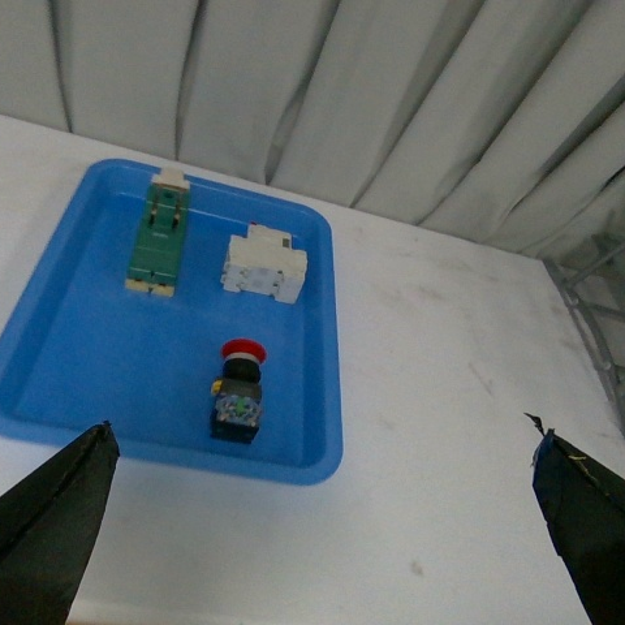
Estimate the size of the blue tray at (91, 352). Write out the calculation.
Actual size ≈ 26.2 cm
Opposite edges: (24, 291), (336, 343)
Size in the image = √((336 − 24)² + (343 − 291)²) = 316 px
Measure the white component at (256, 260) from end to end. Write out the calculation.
Actual size ≈ 7.6 cm
Opposite edges: (227, 254), (305, 270)
Size in the image = √((305 − 227)² + (270 − 254)²) = 80 px
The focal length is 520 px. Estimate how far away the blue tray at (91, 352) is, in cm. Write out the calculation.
Depth = focal length × actual size / size in the image = 520 × 26.2 / 316 = 43.1 cm
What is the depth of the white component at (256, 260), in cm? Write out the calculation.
Depth = focal length × actual size / size in the image = 520 × 7.6 / 80 = 49.4 cm
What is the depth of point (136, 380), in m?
0.418
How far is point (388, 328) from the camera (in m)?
0.545
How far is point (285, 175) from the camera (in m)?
0.623
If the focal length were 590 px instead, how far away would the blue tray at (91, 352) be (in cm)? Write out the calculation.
Depth = focal length × actual size / size in the image = 590 × 26.2 / 316 = 48.9 cm
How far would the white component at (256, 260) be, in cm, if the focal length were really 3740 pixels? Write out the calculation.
Depth = focal length × actual size / size in the image = 3740 × 7.6 / 80 = 355.3 cm
